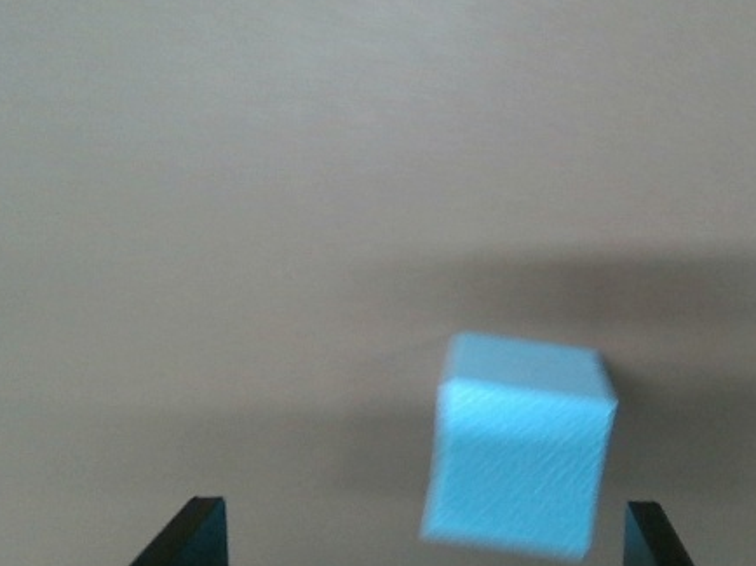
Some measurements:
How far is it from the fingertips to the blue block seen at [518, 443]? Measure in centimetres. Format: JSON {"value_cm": 7.3}
